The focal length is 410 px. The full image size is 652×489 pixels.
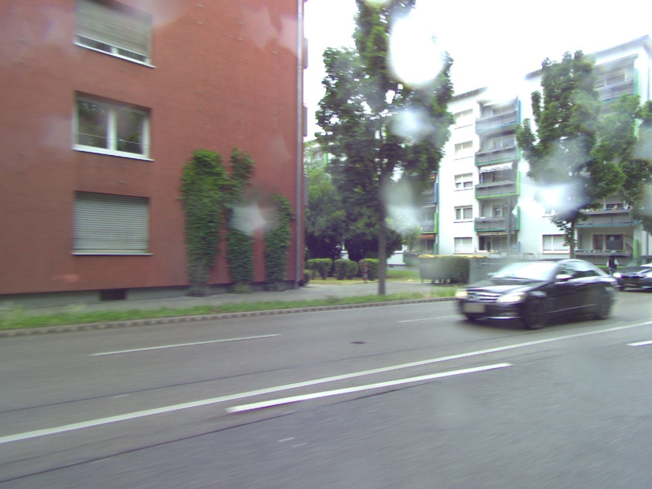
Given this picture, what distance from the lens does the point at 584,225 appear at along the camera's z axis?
3018 cm

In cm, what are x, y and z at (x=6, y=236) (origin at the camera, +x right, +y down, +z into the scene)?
(-789, -18, 1047)

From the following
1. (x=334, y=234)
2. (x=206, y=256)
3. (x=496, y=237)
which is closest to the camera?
(x=206, y=256)

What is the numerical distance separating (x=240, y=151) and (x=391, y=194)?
5609 millimetres

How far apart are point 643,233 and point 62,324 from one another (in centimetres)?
3333

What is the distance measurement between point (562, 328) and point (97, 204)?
12167mm

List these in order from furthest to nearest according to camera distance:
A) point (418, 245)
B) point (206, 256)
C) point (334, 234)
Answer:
point (418, 245) → point (334, 234) → point (206, 256)

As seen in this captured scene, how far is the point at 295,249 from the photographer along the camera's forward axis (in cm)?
1629

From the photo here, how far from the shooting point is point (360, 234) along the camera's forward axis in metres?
27.0

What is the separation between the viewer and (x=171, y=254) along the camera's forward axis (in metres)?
13.2

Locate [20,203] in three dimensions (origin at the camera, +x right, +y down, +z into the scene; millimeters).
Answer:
(-7679, -981, 10637)

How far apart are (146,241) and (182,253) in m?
1.15

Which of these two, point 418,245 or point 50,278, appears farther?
point 418,245

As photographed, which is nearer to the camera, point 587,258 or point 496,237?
point 587,258

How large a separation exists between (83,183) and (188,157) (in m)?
3.16

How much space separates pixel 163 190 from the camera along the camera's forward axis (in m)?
13.0

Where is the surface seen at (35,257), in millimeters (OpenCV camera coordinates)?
(-7480, 321, 10870)

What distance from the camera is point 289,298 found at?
12295mm

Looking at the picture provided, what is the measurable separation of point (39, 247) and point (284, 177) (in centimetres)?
815

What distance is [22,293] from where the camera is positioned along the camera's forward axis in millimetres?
10795

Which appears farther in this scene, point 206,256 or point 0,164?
point 206,256

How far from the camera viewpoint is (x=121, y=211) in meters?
12.4

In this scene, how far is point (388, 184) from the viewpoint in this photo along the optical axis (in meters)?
14.4
